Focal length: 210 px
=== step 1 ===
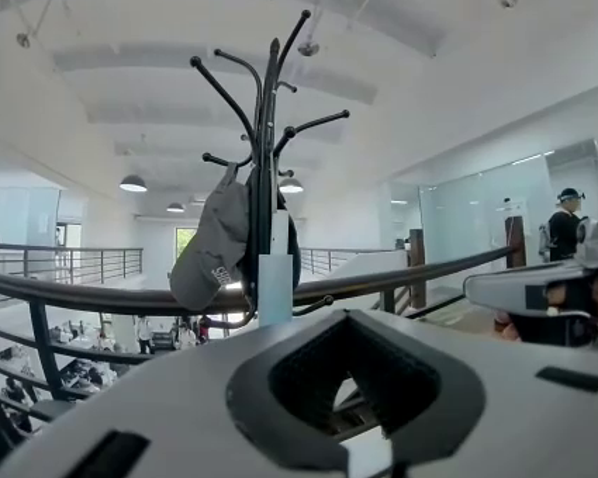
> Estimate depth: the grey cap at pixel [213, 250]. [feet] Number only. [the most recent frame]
1.3
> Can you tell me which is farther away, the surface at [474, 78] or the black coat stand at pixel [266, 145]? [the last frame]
surface at [474, 78]
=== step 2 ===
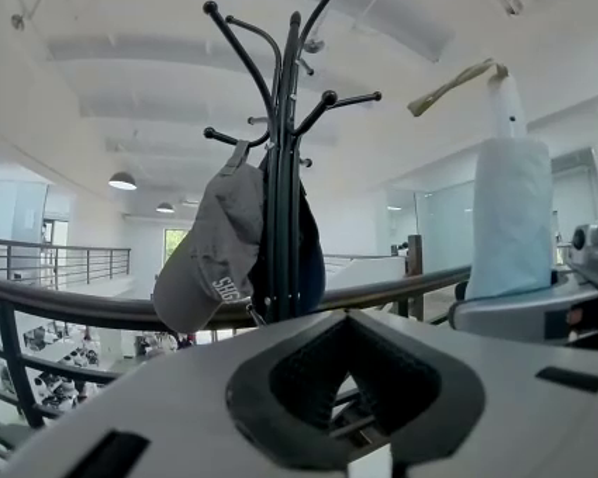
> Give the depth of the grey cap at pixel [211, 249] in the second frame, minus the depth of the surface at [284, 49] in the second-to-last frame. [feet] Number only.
-0.4
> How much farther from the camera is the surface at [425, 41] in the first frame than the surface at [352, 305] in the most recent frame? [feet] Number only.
3.0
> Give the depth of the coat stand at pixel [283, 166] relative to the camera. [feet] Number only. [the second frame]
1.0
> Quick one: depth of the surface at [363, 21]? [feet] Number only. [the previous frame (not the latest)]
5.2
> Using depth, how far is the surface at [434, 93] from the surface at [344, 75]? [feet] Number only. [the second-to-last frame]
4.9
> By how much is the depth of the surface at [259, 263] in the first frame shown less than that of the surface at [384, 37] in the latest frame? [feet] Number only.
4.3
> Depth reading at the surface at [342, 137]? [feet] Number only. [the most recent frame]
13.6
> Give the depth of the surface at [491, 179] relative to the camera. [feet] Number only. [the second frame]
0.4
